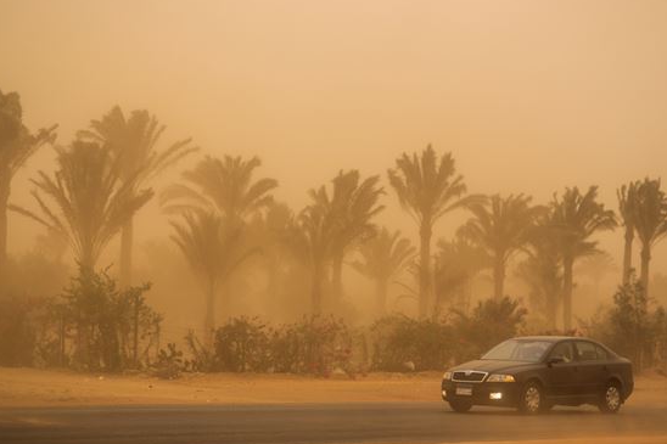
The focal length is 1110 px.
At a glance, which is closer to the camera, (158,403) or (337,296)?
(158,403)

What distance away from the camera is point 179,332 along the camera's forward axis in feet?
192

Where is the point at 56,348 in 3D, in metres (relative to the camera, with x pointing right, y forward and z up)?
(-7.80, 31.20, -3.57)

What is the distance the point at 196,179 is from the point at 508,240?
638 inches

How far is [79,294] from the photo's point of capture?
100 feet

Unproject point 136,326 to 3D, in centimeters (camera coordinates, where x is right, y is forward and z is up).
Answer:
(-545, 3071, -290)

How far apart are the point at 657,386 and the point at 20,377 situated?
1918 centimetres

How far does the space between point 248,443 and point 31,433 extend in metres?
3.34

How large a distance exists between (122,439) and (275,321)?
2013 inches

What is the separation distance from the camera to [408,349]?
35338 millimetres

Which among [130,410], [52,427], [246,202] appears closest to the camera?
[52,427]

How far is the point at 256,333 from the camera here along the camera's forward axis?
3226 centimetres

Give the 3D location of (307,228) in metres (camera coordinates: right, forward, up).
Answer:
(-1.14, 48.28, -0.27)

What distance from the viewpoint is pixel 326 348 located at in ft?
110

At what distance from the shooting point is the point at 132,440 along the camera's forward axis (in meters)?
16.0

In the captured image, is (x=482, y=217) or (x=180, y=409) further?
(x=482, y=217)

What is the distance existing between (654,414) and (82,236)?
24.5m

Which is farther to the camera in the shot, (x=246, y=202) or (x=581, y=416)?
(x=246, y=202)

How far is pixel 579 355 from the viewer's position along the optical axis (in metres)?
23.7

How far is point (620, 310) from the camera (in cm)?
4047

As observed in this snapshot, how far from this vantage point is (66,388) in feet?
82.9

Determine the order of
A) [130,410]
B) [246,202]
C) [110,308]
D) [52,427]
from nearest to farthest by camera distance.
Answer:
[52,427]
[130,410]
[110,308]
[246,202]

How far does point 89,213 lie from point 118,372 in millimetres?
12452
